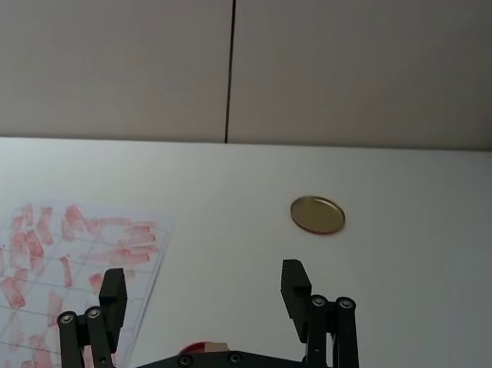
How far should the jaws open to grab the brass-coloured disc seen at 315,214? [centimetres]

My estimate is 6 centimetres.

